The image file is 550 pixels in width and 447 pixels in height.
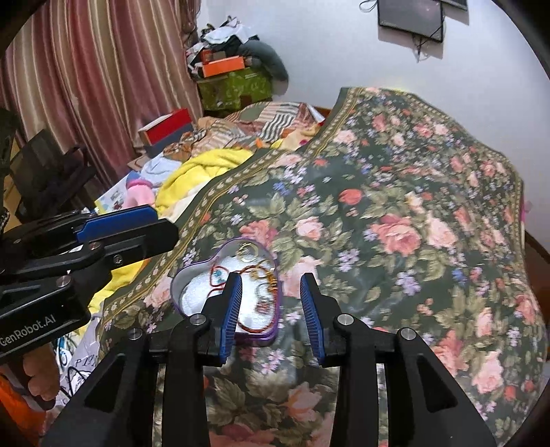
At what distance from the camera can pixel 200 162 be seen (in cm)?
44.2

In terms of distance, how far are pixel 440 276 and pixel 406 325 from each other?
6.5cm

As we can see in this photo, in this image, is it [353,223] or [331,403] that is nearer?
[331,403]

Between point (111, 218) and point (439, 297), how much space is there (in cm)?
28.7

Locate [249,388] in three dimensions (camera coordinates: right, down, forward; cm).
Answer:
(-1.6, 13.5, 14.1)

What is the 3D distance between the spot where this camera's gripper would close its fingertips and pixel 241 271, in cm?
7.6

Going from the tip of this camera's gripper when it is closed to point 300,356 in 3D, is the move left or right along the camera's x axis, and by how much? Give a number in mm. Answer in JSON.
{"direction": "right", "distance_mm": 28}

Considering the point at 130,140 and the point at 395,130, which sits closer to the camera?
the point at 395,130

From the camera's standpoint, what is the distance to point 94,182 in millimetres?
1159

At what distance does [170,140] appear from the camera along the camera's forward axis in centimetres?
97.4

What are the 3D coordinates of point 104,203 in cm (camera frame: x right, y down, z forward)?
(-66.5, -10.0, 67.4)

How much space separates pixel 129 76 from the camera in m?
1.02

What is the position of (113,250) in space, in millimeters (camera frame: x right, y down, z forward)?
(-76, 11, 84)

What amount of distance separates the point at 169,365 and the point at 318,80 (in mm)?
1698

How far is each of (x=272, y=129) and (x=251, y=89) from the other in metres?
0.76

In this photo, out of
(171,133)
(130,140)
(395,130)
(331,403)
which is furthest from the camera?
(130,140)

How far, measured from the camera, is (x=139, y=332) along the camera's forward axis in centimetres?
6.5

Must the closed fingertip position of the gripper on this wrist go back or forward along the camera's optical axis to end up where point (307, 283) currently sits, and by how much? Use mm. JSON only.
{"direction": "back", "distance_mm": 21}

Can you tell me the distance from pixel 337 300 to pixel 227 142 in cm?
70.6

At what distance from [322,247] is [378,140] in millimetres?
414

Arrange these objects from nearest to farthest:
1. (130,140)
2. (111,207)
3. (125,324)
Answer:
(125,324)
(111,207)
(130,140)

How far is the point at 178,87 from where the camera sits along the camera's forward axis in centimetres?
132.1

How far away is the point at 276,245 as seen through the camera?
0.23m

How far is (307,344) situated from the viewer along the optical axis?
17.0cm

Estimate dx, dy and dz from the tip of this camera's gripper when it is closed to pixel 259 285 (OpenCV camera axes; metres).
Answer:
(-0.009, 0.015, 0.058)

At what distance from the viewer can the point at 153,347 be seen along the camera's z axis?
6.2cm

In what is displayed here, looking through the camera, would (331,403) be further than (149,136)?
No
